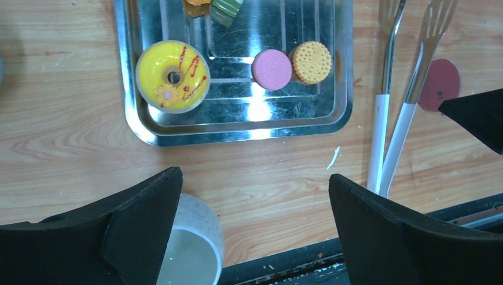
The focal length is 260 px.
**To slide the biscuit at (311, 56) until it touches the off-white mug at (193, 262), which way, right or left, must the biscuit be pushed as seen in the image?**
Left.

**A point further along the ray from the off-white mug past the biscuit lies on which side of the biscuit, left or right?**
Right.

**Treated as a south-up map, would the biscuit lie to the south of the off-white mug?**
Yes.

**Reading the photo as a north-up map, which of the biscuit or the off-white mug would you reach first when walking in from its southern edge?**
The off-white mug.

